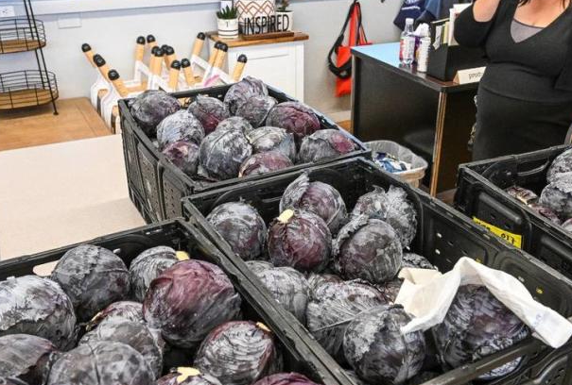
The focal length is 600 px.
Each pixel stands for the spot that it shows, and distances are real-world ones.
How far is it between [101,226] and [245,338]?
978 mm

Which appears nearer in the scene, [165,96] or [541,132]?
[165,96]

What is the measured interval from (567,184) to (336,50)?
12.0 ft

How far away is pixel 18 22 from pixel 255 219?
10.1 ft

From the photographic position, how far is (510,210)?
3.97ft

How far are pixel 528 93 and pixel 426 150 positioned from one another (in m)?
1.36

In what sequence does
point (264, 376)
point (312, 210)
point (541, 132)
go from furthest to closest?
point (541, 132) → point (312, 210) → point (264, 376)

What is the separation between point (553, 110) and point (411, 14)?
2.91 meters

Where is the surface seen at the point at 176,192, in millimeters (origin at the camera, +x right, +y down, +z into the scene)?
(-242, -1, 1363)

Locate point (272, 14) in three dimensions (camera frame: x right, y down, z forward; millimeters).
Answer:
(-83, -1185, 4001)

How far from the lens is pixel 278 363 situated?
0.82 meters

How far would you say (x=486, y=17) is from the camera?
2009 mm

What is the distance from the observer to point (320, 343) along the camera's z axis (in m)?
0.92

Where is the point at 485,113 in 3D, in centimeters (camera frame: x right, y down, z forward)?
(72, -29, 212)

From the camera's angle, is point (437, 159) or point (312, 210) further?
point (437, 159)

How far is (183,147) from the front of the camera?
1460 mm

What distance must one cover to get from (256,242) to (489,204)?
52 cm

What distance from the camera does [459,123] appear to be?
3218mm

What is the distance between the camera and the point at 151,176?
1550 mm

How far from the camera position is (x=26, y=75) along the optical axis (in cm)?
372

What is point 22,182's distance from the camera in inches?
75.0

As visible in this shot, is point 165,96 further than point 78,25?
No

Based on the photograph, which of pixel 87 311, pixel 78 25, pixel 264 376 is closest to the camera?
pixel 264 376
